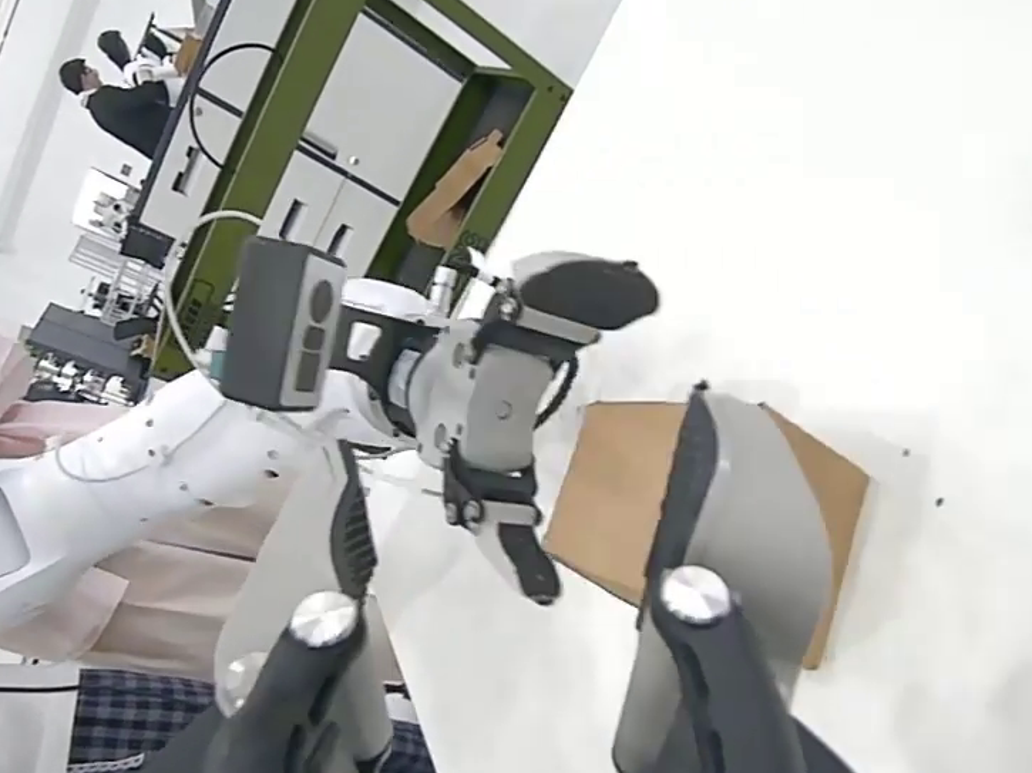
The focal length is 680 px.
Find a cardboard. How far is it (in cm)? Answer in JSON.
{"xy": [434, 221], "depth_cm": 114.3}
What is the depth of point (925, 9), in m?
0.308
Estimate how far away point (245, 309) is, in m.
0.268
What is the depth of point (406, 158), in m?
1.572
